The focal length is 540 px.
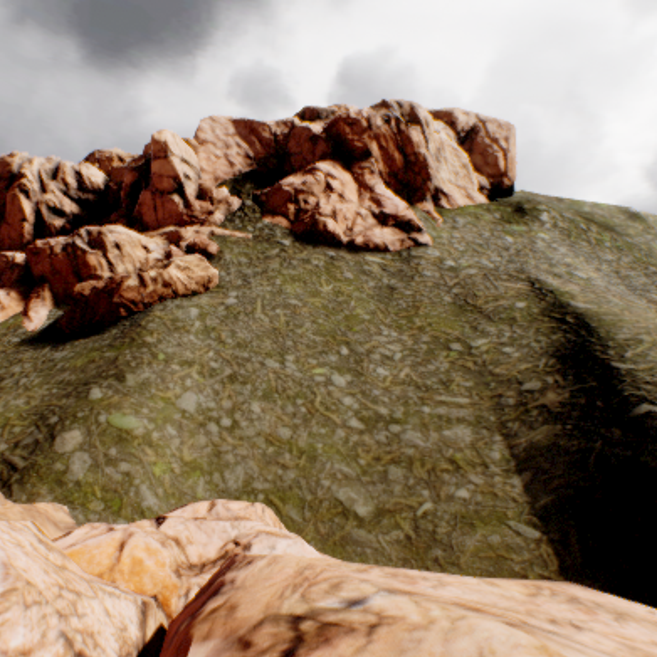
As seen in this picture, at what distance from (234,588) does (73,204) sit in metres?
53.0

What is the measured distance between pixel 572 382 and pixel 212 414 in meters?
18.2

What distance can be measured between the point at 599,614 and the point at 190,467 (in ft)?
56.3

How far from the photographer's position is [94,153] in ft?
193

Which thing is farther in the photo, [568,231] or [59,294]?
[568,231]

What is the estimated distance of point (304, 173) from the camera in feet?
174

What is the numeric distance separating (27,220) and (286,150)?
26.5 m

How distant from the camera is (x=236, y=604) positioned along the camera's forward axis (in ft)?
28.0

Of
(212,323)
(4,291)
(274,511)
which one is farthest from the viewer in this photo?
(4,291)

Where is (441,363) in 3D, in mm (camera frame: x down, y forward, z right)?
(2199, 33612, 6581)

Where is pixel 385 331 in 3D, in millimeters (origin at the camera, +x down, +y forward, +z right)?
(290, 37007, 3619)

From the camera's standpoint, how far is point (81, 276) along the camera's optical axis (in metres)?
40.7

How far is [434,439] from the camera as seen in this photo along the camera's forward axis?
27231 mm

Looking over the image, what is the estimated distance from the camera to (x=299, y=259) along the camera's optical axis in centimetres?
4454

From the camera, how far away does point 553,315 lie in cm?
3684

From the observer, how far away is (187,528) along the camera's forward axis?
49.7 ft

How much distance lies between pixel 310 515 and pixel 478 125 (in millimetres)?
56521

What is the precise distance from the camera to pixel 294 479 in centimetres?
2431

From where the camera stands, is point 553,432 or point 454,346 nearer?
point 553,432

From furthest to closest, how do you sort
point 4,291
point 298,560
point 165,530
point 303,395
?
1. point 4,291
2. point 303,395
3. point 165,530
4. point 298,560

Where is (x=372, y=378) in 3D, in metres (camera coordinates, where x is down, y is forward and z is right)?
(3.00, 31.96, 2.38)

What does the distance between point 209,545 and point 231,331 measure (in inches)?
769

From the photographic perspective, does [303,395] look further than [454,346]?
No
